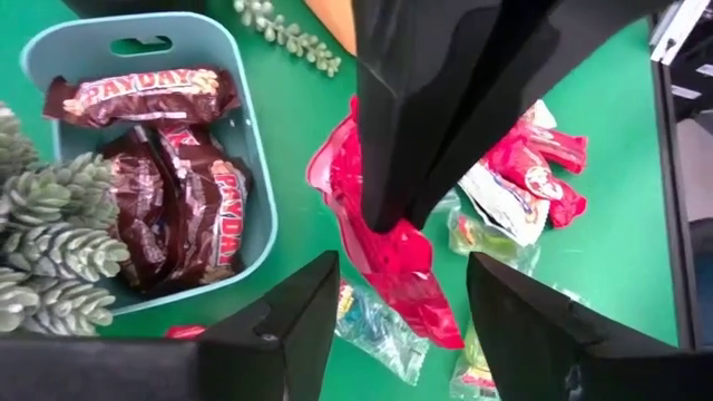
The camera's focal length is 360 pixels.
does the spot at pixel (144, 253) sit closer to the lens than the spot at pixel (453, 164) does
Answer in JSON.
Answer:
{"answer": false}
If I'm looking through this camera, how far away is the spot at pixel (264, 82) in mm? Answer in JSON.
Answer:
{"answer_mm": 262}
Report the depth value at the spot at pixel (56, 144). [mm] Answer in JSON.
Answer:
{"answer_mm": 188}
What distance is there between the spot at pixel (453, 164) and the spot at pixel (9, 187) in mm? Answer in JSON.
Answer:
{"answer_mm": 142}
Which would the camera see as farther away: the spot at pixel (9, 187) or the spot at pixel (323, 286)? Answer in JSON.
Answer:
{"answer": "spot at pixel (9, 187)"}
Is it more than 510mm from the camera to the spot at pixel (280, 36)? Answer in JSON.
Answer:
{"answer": false}
